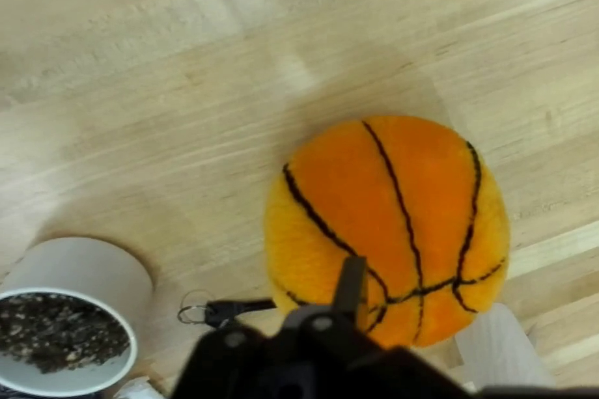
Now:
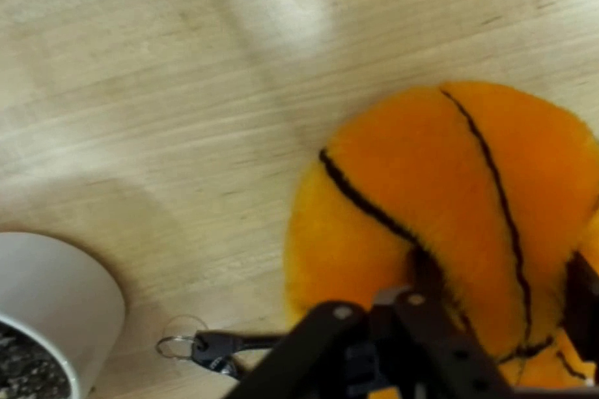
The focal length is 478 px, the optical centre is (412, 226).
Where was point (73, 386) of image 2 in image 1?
[132, 343]
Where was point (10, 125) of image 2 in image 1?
[63, 160]
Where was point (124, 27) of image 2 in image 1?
[146, 87]
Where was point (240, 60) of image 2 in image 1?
[230, 103]
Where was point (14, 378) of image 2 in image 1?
[78, 344]
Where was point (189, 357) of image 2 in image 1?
[203, 321]
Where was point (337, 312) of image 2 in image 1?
on the gripper
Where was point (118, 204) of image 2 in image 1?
[144, 211]
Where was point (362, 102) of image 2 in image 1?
[320, 126]
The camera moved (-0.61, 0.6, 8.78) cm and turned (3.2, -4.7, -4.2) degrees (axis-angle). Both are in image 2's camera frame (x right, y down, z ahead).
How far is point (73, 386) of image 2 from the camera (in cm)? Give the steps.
In image 1: (132, 343)
Lens distortion: small
Without the rotation = (132, 343) rotated by (-3.2, 4.7, 4.2) degrees = (171, 347)
Shift in x = 171 - 73 = 98 px
Pixels from centre = 171 - 412 = -241 px
Depth = (focal length × move right - pixels from centre × move ahead) / shift = (478 × (-0.61) - (-241) × 8.78) / 98 = (-291.58 - (-2115.98)) / 98 = 1824.4 / 98 = 18.6 cm
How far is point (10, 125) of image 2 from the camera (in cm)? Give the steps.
In image 1: (63, 160)
Lens distortion: small
Without the rotation = (63, 160) rotated by (-3.2, 4.7, 4.2) degrees = (126, 167)
Shift in x = 126 - 10 = 116 px
Pixels from centre = 126 - 412 = -286 px
Depth = (focal length × move right - pixels from centre × move ahead) / shift = (478 × (-0.61) - (-286) × 8.78) / 116 = (-291.58 - (-2511.08)) / 116 = 2219.5 / 116 = 19.1 cm
